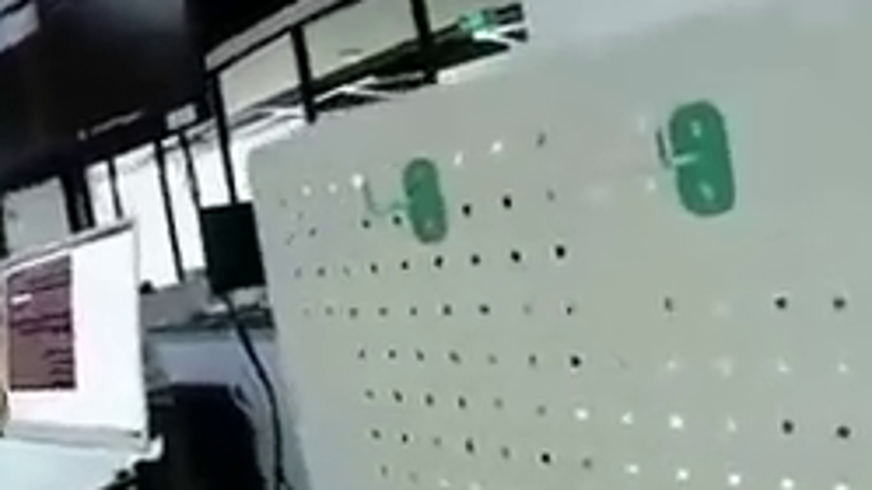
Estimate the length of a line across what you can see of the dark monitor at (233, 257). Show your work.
Actual size ≈ 33.2 cm
Opposite edges: (225, 204), (238, 287)
Apparent size = sqrt((238 - 225)^2 + (287 - 204)^2) = 84 px
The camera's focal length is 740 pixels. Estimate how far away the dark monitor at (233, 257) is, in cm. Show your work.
Depth = focal length * actual size / apparent size = 740 * 33.2 / 84 = 292.5 cm
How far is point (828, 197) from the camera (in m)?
0.24
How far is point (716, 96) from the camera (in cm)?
25.9
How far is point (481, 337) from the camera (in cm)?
38.1
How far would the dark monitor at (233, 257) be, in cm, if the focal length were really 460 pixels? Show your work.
Depth = focal length * actual size / apparent size = 460 * 33.2 / 84 = 181.8 cm
